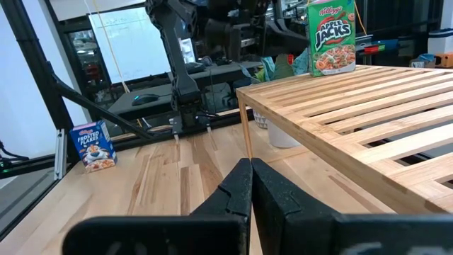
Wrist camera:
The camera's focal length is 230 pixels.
Calculate the tool-frame translation, excluding approach, that aligns the gripper with the green cereal box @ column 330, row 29.
right: 159 millimetres, up: 75 millimetres
Please tell me the depth of the green cereal box as seen from the camera.
approximately 390 millimetres
